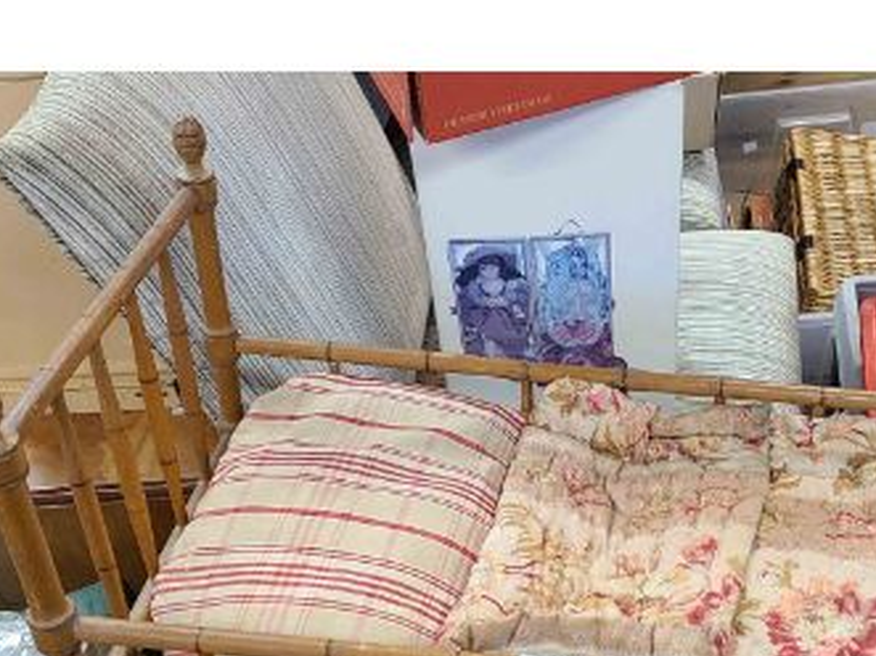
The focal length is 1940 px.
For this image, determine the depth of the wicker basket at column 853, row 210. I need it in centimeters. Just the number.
208.2

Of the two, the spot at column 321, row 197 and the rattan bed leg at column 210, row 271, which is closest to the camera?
rattan bed leg at column 210, row 271

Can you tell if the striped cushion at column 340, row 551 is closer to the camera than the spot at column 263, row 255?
yes

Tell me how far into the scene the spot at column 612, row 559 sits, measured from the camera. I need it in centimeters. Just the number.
133.9

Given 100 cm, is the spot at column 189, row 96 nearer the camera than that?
no

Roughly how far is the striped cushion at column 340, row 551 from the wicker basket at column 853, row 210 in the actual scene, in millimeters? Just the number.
977

